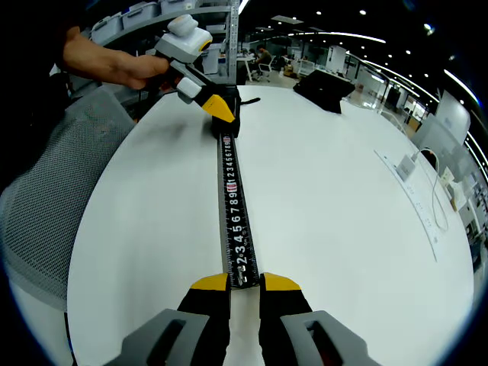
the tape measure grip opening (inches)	1
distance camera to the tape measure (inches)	4
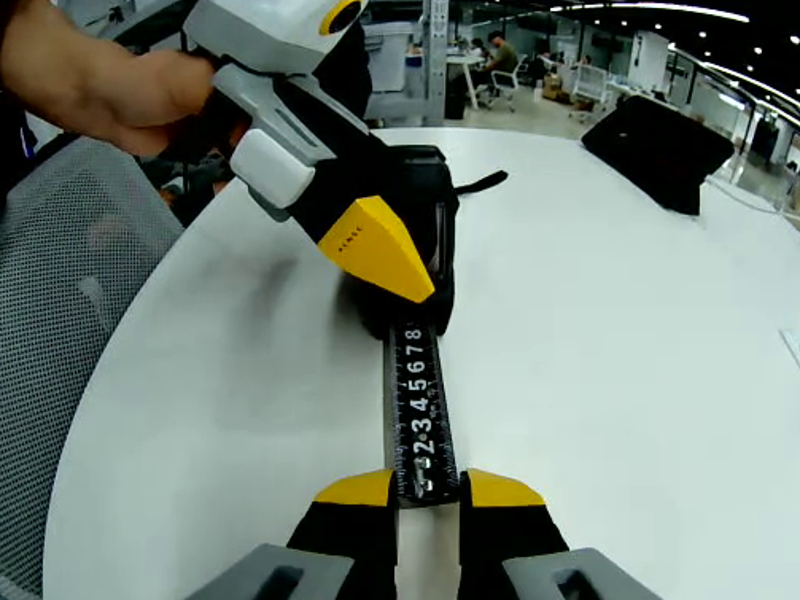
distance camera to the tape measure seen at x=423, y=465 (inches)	4
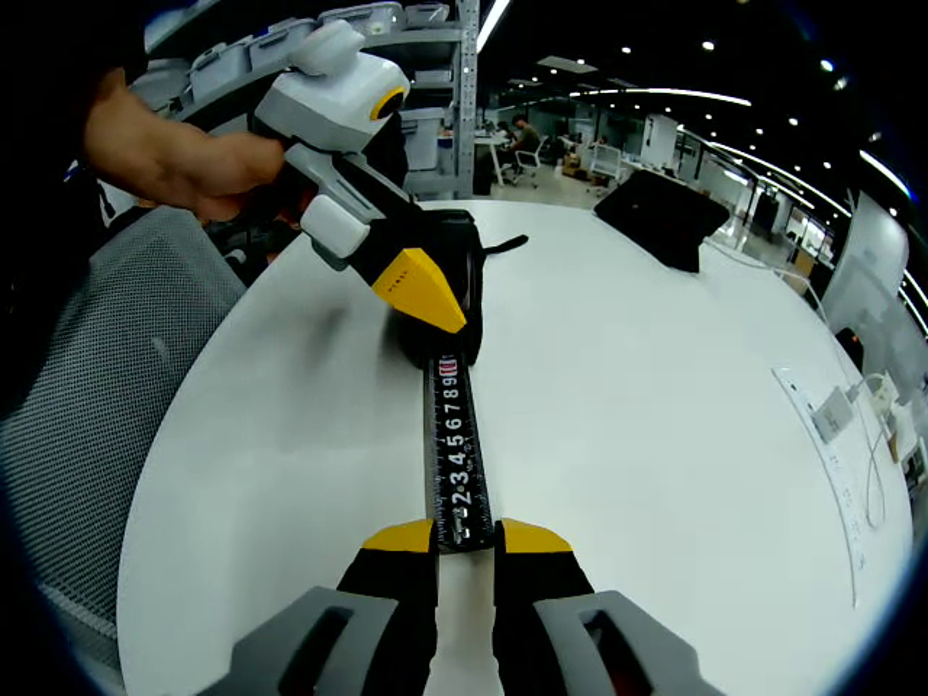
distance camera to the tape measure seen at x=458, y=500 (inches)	5
